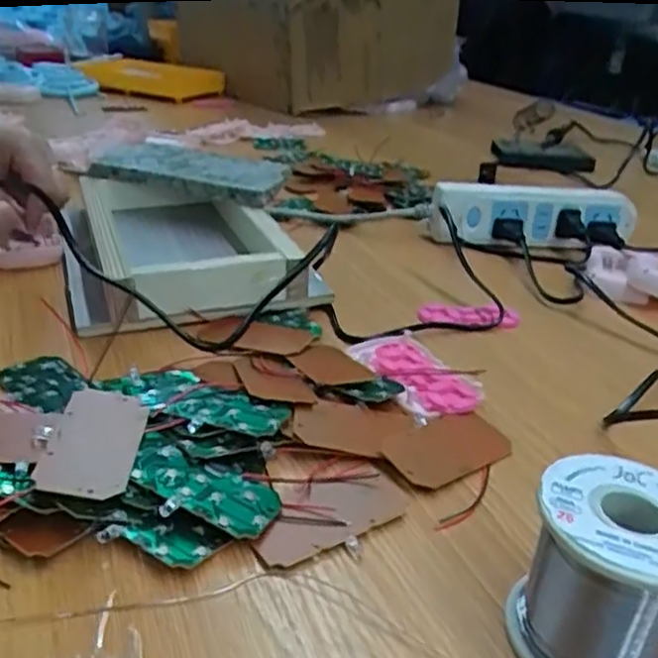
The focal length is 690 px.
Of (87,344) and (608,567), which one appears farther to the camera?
(87,344)

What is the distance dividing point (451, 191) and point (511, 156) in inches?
14.24

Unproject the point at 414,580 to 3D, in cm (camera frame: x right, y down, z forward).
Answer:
(3.6, 10.5, 28.9)

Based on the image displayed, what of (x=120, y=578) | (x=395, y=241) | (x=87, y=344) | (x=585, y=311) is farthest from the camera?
(x=395, y=241)

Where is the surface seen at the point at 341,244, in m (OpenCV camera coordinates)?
(0.012, -0.080, 0.651)

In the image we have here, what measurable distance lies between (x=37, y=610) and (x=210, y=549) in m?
0.07

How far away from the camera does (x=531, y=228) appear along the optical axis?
66.1 cm

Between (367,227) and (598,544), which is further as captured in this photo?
(367,227)

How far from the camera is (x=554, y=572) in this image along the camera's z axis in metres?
0.25

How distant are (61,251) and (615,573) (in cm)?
49.0

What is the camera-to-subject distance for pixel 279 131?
1060 millimetres

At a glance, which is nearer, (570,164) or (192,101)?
(570,164)

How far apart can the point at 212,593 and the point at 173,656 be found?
0.03 m

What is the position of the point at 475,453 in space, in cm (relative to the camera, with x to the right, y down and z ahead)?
(7.6, 6.5, 36.1)

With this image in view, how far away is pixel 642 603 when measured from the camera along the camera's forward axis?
22.9 centimetres

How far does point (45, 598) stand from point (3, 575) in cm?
2.2

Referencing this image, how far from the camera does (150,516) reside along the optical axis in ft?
0.98

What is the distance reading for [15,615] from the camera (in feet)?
0.85

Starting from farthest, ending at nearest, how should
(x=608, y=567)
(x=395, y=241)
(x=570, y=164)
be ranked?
(x=570, y=164) > (x=395, y=241) > (x=608, y=567)

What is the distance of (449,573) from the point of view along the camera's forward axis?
0.29m

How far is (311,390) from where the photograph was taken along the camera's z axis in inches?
15.46

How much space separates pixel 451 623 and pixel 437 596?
0.01m

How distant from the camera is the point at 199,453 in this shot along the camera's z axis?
0.33m
